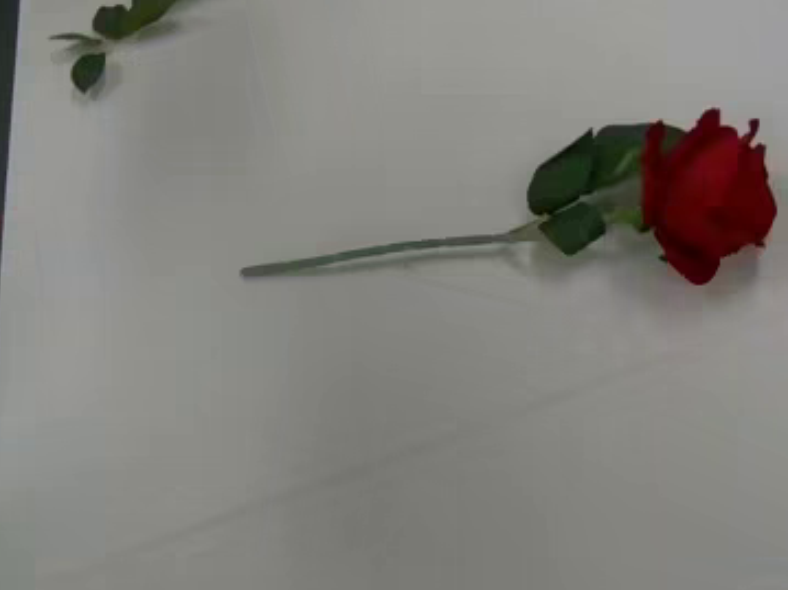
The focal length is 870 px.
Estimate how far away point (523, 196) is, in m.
0.516
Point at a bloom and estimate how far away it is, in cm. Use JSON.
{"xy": [712, 191], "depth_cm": 41.8}
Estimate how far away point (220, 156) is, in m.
0.592
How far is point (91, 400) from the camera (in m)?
0.503
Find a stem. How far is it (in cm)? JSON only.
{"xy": [530, 229], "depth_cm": 49.9}
